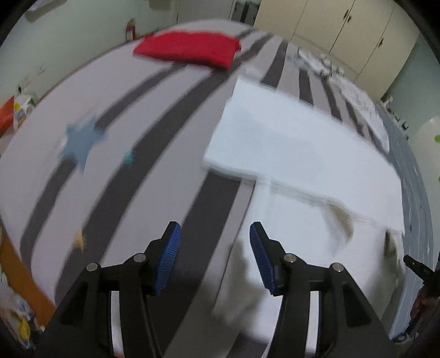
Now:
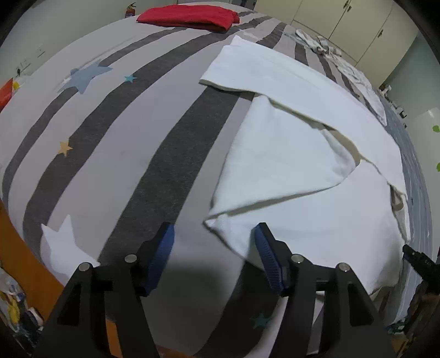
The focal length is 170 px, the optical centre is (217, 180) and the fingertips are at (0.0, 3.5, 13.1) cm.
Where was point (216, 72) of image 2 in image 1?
[218, 150]
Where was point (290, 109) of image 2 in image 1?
[292, 187]
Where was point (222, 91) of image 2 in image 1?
[223, 178]
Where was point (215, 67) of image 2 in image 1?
[217, 142]
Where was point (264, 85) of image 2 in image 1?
[266, 163]
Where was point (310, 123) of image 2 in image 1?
[310, 201]
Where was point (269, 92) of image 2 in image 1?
[272, 171]
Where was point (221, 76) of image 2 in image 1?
[223, 155]
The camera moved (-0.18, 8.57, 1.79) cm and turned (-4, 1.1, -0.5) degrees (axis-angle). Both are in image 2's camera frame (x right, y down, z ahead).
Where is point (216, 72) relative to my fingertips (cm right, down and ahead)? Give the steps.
In image 1: (218, 150)
Lens distortion: too large to triangulate
Estimated depth ≈ 18.9 cm
Right of the camera ≈ -0.2 cm
Down from the camera ≈ -14.2 cm
From the fingertips = (right, down, depth) - fingertips = (-0.2, -14.2, 18.9) - (0.0, 3.5, 13.1) = (-0.2, -17.7, 5.8) cm
Would closing now pinch that exact spot? no
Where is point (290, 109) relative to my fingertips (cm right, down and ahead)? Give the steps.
In image 1: (292, 187)
Lens distortion: too large to triangulate
Estimated depth ≈ 17.8 cm
Right of the camera ≈ 8.8 cm
Down from the camera ≈ -8.7 cm
From the fingertips = (right, down, depth) - fingertips = (8.8, -8.7, 17.8) - (0.0, 3.5, 13.1) = (8.8, -12.2, 4.7) cm
Would closing now pinch that exact spot? no
